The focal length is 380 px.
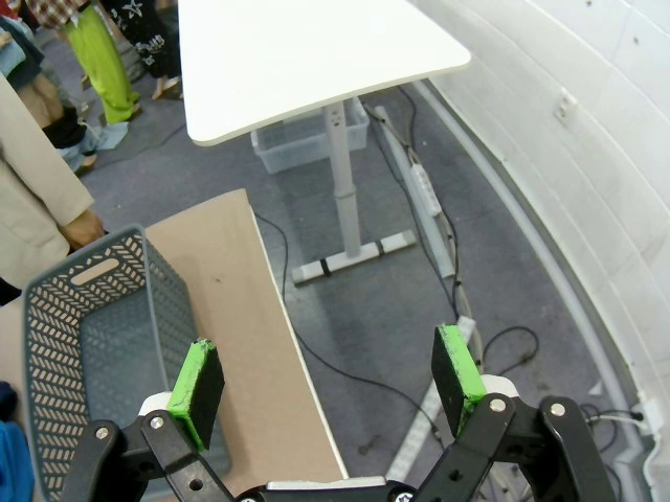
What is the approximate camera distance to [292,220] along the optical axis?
1.612 m

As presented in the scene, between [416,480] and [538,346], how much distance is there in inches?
25.42

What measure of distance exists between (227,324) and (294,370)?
0.369 ft

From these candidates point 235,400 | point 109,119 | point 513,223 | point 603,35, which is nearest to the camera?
point 235,400

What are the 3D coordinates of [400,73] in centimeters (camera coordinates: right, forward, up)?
(12.7, 72.2, 37.7)

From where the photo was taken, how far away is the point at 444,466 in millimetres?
74

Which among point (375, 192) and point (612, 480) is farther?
point (375, 192)

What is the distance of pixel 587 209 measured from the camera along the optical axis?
3.304 ft

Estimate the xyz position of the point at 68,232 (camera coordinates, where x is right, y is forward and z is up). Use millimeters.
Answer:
(-588, 679, 48)

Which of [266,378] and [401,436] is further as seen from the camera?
[401,436]

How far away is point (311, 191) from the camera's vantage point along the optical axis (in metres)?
1.686

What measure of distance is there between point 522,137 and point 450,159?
54.3 centimetres

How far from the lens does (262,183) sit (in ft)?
5.705

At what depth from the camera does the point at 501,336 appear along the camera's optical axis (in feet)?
4.177

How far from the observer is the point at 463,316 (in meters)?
1.325

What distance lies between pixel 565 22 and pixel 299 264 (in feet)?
4.128

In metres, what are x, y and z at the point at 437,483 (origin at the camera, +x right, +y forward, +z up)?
(0.021, 0.070, -0.050)

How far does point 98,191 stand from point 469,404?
226.8 centimetres

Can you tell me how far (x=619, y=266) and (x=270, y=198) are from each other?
1412 mm

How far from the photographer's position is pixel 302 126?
1.727 metres

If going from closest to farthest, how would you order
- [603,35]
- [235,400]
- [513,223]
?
[235,400] < [603,35] < [513,223]

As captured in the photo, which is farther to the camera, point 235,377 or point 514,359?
point 514,359

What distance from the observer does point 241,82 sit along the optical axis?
752 millimetres
